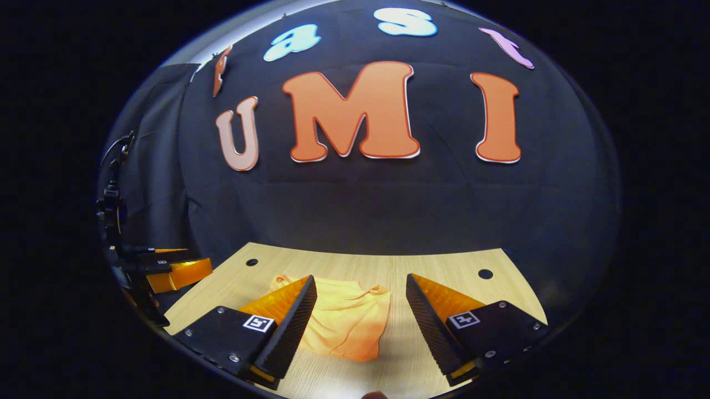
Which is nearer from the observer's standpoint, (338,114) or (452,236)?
(338,114)

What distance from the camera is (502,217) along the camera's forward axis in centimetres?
42.7

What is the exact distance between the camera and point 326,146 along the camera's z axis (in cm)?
43.9

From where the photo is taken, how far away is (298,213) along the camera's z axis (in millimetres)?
574

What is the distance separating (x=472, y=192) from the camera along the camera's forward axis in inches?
16.50

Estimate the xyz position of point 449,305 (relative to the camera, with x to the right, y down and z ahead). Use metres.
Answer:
(0.059, 0.073, 0.085)

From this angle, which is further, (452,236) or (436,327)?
(452,236)

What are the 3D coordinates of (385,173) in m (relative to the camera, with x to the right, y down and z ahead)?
(0.075, -0.092, 0.448)

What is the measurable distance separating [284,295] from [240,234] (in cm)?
78.6

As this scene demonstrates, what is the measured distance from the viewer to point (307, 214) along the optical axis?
0.569 meters

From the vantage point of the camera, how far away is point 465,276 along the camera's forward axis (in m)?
0.415

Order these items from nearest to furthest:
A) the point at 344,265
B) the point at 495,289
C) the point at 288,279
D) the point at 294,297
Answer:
1. the point at 294,297
2. the point at 495,289
3. the point at 288,279
4. the point at 344,265

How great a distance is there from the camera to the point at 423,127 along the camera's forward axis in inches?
14.50

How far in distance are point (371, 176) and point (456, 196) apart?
24.5cm

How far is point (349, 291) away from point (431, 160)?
0.437 m

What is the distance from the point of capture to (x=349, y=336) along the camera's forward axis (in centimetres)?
27.4

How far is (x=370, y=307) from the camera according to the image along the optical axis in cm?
35.4

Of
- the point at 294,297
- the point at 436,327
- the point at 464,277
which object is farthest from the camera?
the point at 464,277

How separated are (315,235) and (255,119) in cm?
49.3

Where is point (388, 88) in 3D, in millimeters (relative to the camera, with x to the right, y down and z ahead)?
(76, -313, 336)

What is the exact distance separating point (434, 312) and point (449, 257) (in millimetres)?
538

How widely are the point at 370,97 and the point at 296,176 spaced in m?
0.325

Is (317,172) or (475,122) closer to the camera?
(475,122)
